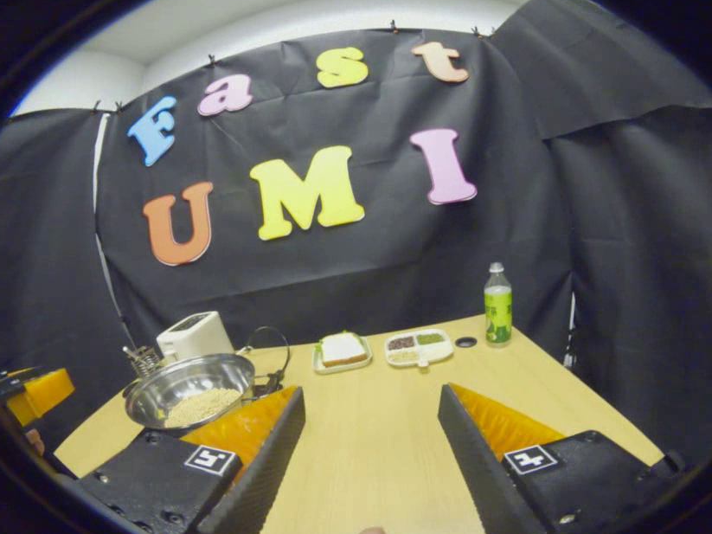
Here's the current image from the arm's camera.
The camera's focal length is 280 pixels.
- How far is the point at 421,404 from me, looking through this camera in millimetres? Leave out the unit.
= 431
- How far is the point at 211,245 from me, looking through this camera in millimetres? Leave out the unit.
= 871
- How far is the point at 147,190 from me, looking through this camera in millimetres? Leave out the unit.
= 818
- How far is the point at 291,327 from me, looking through this camera in millimetres? Leave out the unit.
= 896
- How far is the point at 191,247 from me, looking through this camera in millimetres? Leave out the unit.
= 864
- How far is the point at 291,85 from me, looking through this camera in millimetres? Leave out the unit.
= 820
- How far does the camera sit from the point at 347,395 in millimetres? Leave out the unit.
= 505
